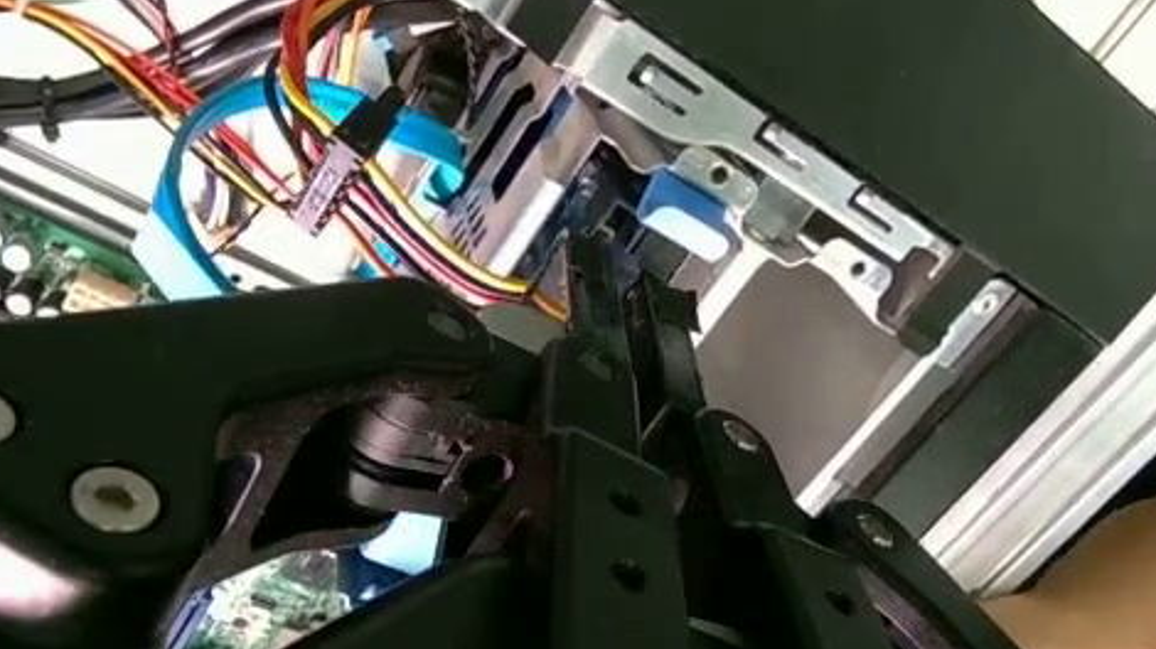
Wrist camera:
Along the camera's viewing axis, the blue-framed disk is 6.9 in out.
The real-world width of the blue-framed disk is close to 0.4 in.
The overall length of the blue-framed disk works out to 0.8 in.
